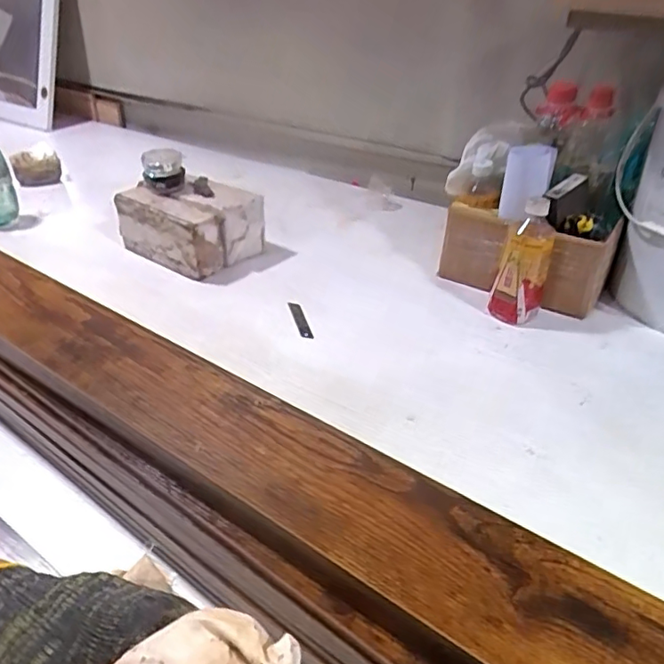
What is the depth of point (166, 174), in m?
0.938
